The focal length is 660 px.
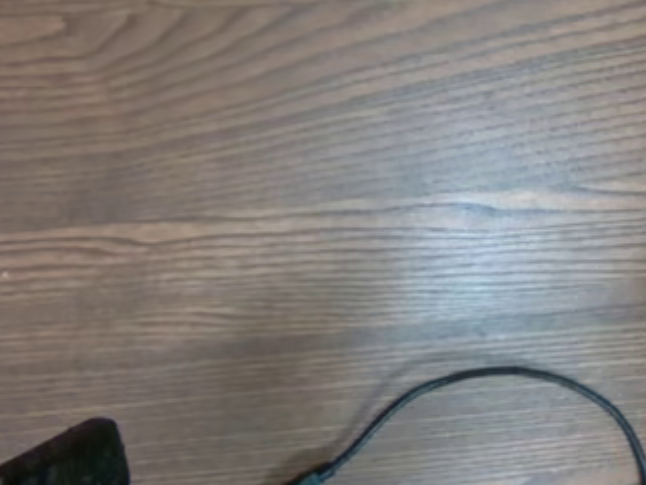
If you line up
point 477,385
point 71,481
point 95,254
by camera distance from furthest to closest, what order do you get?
point 95,254 → point 477,385 → point 71,481

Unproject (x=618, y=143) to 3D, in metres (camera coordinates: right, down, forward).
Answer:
(0.177, -0.059, 0.367)

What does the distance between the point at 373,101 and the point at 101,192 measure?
0.159 metres

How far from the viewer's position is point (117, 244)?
1.272 feet

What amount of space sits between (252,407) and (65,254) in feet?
0.433

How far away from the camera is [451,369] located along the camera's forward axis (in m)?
0.364

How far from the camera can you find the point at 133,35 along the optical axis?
39.9 cm

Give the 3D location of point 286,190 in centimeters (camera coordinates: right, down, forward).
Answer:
(-1.9, -3.0, 38.2)

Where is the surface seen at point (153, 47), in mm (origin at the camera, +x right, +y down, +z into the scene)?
(-94, -112, 397)

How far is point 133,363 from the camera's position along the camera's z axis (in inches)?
14.99

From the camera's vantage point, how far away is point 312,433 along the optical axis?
0.368 metres

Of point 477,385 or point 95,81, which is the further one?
point 95,81

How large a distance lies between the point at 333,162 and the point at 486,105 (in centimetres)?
9.6

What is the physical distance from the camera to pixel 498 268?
367mm

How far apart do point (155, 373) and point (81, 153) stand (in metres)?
0.129

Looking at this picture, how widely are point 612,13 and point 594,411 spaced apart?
24.2 centimetres

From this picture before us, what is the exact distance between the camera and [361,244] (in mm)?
375

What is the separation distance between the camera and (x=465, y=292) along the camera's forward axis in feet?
1.206

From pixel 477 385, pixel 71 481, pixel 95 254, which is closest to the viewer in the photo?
pixel 71 481

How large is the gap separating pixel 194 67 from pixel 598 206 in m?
0.249

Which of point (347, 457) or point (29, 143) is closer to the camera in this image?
point (347, 457)

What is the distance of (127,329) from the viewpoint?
383mm

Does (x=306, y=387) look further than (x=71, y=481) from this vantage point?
Yes
